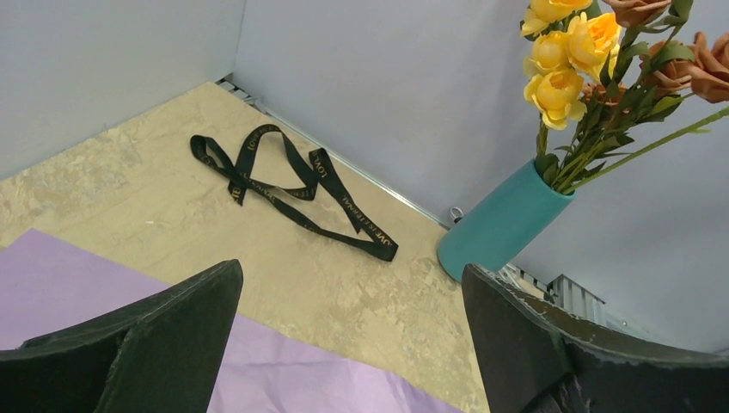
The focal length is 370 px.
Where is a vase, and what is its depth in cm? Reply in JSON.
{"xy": [520, 208], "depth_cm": 47.5}
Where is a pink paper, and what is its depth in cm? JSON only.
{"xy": [64, 286], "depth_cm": 36.4}
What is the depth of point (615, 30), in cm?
32.3
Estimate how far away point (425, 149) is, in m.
0.646
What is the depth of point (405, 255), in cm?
58.0
